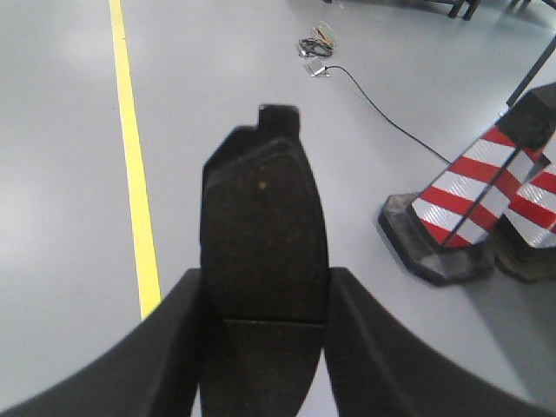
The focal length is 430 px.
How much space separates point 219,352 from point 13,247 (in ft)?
4.205

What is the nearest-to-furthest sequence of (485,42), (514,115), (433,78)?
(514,115)
(433,78)
(485,42)

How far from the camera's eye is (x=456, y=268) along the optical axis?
4.841 ft

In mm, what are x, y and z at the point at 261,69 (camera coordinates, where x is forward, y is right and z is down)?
(2186, -32, -610)

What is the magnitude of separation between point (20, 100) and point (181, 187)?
2.308 ft

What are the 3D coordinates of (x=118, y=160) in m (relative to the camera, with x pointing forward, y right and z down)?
(1.516, -0.526, -0.102)

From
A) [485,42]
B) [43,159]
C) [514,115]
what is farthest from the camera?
[485,42]

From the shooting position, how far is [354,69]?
2.451 metres

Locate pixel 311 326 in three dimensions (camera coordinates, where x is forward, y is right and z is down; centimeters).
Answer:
(12.4, 1.3, 4.0)

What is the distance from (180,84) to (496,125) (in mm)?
1279

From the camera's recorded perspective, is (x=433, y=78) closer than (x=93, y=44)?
No

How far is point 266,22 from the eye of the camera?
258.2 cm

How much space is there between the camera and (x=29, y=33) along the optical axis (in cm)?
191.4

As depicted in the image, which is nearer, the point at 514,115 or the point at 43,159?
the point at 514,115

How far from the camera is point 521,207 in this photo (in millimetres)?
1617

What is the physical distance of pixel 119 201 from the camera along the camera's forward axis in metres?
1.394

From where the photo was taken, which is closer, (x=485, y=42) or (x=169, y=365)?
(x=169, y=365)

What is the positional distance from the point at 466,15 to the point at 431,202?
106.07 inches

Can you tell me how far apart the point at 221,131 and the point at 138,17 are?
941mm

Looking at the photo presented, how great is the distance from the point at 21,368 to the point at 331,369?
3.669 feet

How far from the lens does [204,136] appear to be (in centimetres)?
171.6

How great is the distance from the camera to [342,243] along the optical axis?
150.6 centimetres

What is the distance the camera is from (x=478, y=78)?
9.082 feet
